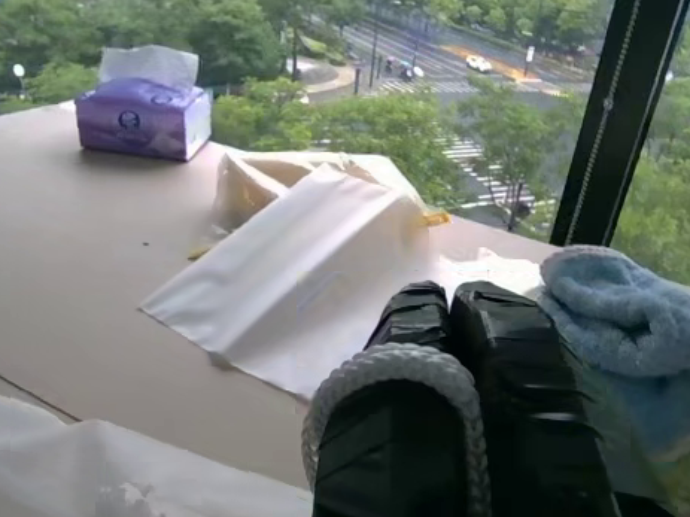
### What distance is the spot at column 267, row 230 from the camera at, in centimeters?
Looks like 43.3 centimeters.

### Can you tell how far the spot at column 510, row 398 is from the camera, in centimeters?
The spot at column 510, row 398 sits about 6.0 centimeters away.

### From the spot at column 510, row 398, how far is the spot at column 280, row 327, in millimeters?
About 322 millimeters.

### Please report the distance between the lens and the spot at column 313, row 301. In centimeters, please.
Estimated at 39.3 centimeters.

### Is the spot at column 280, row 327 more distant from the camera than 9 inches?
Yes

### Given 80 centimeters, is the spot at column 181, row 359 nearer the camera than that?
Yes

